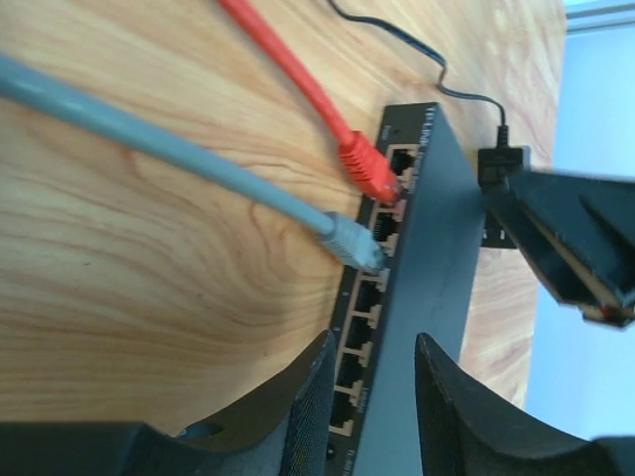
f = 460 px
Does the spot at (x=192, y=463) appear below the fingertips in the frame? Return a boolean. True.
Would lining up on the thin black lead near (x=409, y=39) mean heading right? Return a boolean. true
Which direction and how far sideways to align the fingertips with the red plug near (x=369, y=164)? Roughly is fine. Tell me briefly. My estimate is 2 mm to the left.
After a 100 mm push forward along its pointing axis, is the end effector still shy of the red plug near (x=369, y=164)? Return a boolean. false
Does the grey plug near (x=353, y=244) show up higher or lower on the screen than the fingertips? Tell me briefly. In the camera image, the grey plug near (x=353, y=244) appears higher than the fingertips.
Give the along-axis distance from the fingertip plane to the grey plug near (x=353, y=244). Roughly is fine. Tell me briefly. Roughly 36 mm ahead of the tips.
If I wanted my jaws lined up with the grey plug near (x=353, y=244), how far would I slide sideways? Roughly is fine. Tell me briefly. Probably 8 mm to the left.
